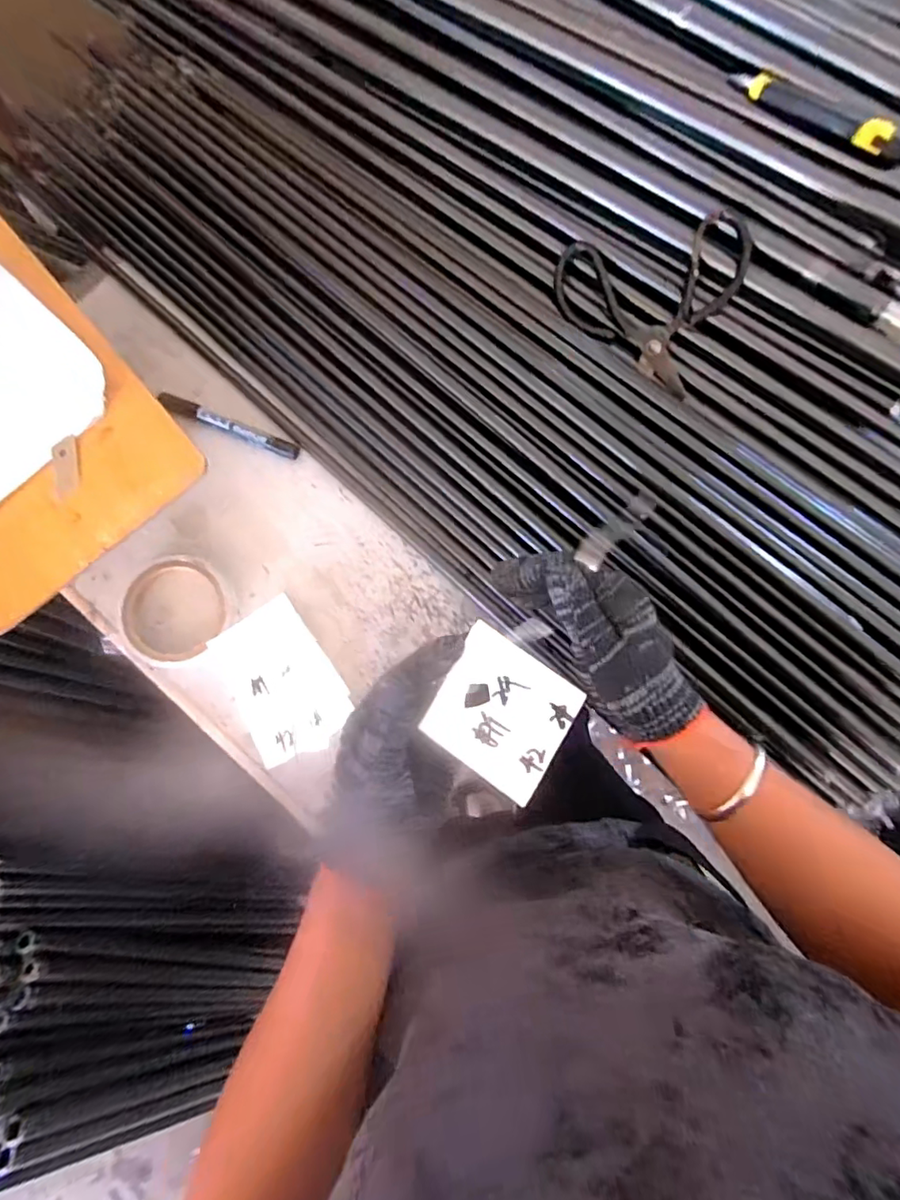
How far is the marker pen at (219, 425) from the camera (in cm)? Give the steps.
Edges: (157, 399), (300, 453)
True size across the line of sight ≈ 14.2 cm
Size in pixels = √((300 − 157)² + (453 − 399)²) = 153 px
Focal length ≈ 560 px
Depth = focal length × true size / size in pixels = 560 × 14.2 / 153 = 52.0 cm
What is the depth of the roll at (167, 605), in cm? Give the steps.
Edges: (121, 611), (226, 611)
True size across the line of sight ≈ 9.3 cm
Size in pixels = 226 − 121 = 105 px
Depth = focal length × true size / size in pixels = 560 × 9.3 / 105 = 49.6 cm
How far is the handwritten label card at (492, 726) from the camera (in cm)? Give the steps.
Edges: (444, 677), (557, 752)
True size across the line of sight ≈ 8.3 cm
Size in pixels = √((557 − 444)² + (752 − 677)²) = 136 px
Depth = focal length × true size / size in pixels = 560 × 8.3 / 136 = 34.2 cm
